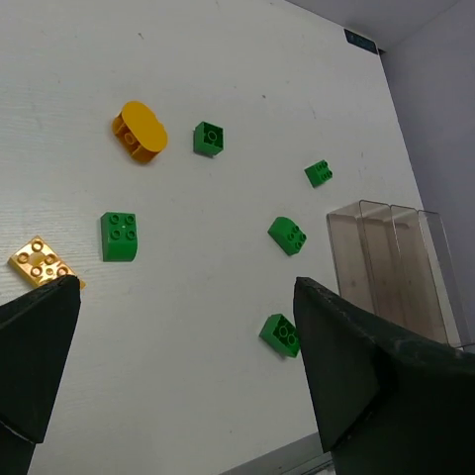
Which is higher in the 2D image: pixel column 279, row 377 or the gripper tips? The gripper tips
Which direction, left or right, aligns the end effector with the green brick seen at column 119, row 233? Left
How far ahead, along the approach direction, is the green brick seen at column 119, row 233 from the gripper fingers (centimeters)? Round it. 17 cm
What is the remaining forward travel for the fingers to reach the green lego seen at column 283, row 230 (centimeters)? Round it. 26 cm
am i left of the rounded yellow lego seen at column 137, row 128 No
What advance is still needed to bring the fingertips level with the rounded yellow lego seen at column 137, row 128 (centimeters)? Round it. 28 cm
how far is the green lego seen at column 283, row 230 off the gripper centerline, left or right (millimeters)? Right: 117 mm
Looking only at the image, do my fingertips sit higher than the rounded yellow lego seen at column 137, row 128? No
